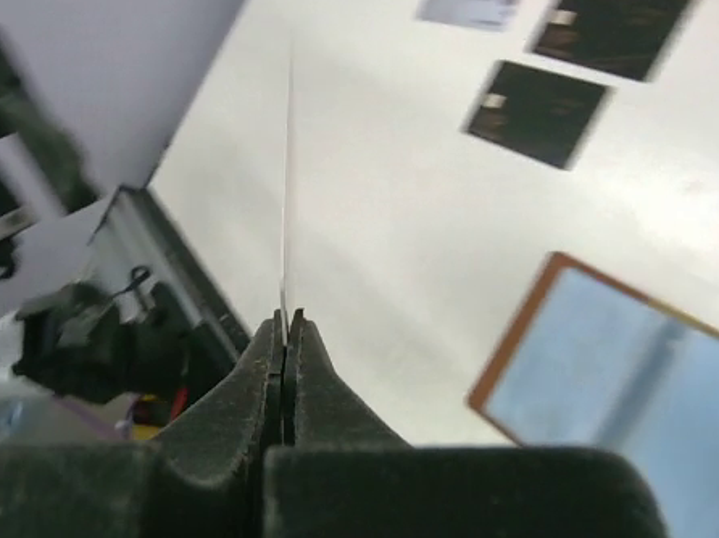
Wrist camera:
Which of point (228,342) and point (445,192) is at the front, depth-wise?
The nearer one is point (445,192).
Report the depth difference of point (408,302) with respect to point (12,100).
Around 163 mm deeper.
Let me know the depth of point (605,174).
About 355 mm.
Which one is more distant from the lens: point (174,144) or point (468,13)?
That's point (174,144).
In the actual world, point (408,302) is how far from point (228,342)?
About 200 mm apart.
